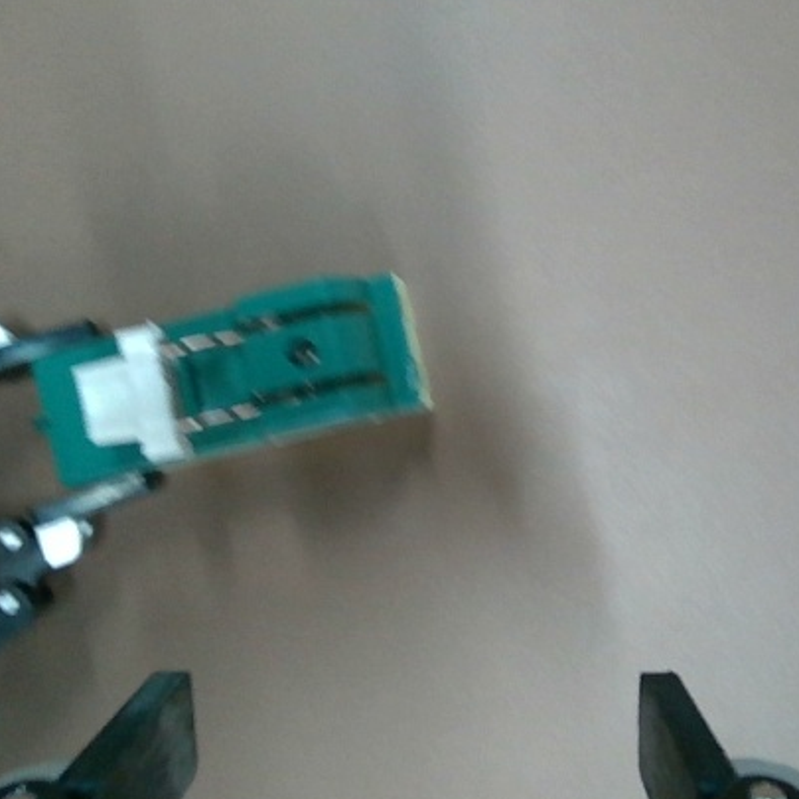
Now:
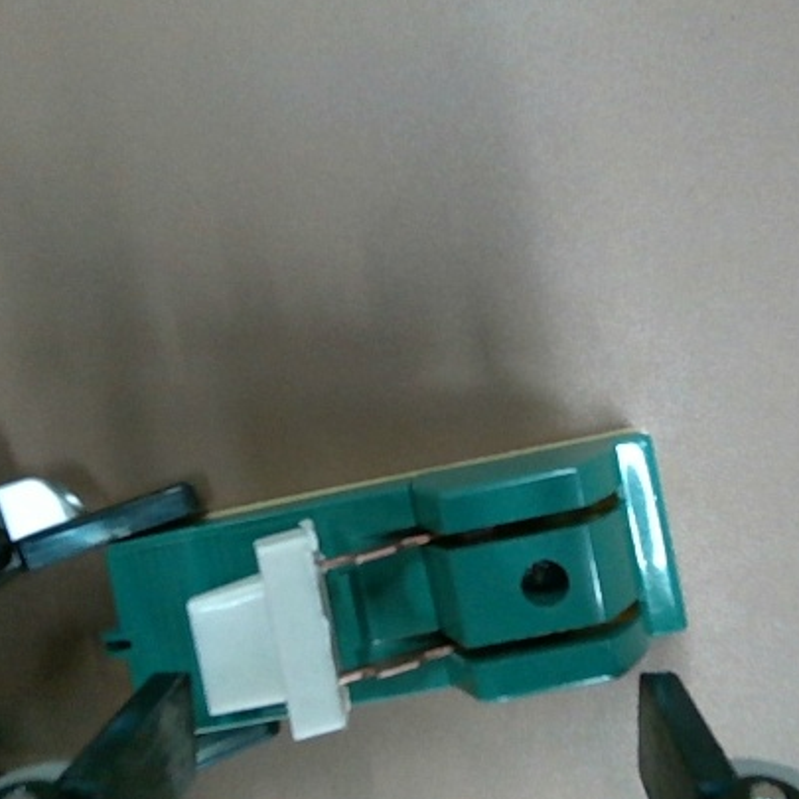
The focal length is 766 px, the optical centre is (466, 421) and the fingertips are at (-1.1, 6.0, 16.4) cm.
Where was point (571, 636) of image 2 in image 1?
[320, 387]
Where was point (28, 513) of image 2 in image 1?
out of view
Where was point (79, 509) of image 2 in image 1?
[14, 337]
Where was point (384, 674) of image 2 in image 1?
[210, 424]
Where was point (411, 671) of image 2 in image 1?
[229, 424]
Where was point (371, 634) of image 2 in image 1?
[205, 403]
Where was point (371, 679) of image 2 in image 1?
[204, 430]
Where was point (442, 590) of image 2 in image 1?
[245, 369]
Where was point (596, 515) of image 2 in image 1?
[342, 313]
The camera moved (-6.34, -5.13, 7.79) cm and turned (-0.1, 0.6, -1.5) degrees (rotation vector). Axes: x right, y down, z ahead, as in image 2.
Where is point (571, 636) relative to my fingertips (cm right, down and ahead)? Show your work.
Same point in image 1: (320, 387)
Lens distortion: small
With the camera's turn undone = (320, 387) rotated by (0.1, -0.6, 1.5) degrees = (313, 382)
Shift in x = 313 - 571 = -258 px
Pixels from centre = 313 - 466 = -153 px
Depth = (focal length * move right - pixels from centre * move ahead) / shift = (766 * (-6.34) - (-153) * 7.79) / (-258) = (-4856.44 - (-1191.87)) / (-258) = -3664.57 / (-258) = 14.2 cm
Right of the camera = (x - centre x) * depth / focal length = (571 - 466) * 14.2 / 766 = 1.9 cm
Down from the camera = (y - centre y) * depth / focal length = (636 - 421) * 14.2 / 766 = 4.0 cm
From the fingertips = (right, down, depth) - fingertips = (1.9, 4.0, 14.2) - (-1.1, 6.0, 16.4) = (3.0, -2.0, -2.2) cm
Between the fingers? no
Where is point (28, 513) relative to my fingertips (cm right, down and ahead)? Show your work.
Same point in image 1: out of view, so can't triangulate
Estimated depth ≈ 16.1 cm
Right of the camera = (x - centre x) * depth / focal length = (28 - 466) * 16.1 / 766 = -9.2 cm
Down from the camera = (y - centre y) * depth / focal length = (513 - 421) * 16.1 / 766 = 1.9 cm
From the fingertips = (right, down, depth) - fingertips = (-9.2, 1.9, 16.1) - (-1.1, 6.0, 16.4) = (-8.1, -4.1, -0.3) cm
Between the fingers? no
